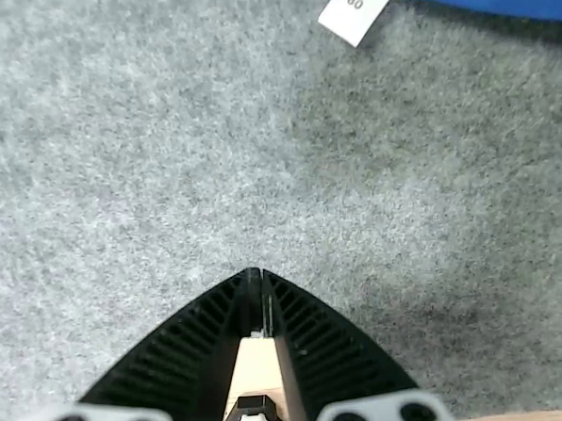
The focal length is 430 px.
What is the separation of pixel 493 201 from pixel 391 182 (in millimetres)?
37

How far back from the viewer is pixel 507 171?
148 mm

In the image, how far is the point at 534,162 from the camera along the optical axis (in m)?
0.15

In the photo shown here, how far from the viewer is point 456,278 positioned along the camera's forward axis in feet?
0.54

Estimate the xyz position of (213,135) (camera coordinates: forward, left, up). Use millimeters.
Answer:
(144, 23, 25)

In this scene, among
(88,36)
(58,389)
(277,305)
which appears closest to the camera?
(277,305)

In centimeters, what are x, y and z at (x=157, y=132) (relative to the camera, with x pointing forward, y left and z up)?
(14.4, 4.2, 2.6)

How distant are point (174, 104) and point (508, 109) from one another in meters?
0.11

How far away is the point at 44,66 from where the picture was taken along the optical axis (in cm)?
13.8

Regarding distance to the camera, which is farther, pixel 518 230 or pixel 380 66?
pixel 518 230

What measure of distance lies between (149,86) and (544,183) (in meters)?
0.14

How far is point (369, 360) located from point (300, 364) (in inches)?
0.57

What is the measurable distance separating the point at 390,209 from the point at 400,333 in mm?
56

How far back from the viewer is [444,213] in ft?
0.50

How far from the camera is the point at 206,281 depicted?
168 mm

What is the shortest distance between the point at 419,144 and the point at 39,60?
0.13 m

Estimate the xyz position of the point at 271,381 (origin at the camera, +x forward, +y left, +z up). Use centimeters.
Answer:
(19.0, 0.4, -7.6)

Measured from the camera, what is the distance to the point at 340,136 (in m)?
0.14

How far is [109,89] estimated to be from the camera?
13.9 centimetres

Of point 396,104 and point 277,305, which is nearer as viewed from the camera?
point 277,305

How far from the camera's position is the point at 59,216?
0.521 ft

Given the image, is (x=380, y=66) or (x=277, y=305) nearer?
(x=277, y=305)

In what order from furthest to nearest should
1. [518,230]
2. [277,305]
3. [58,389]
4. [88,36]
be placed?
[58,389]
[518,230]
[88,36]
[277,305]
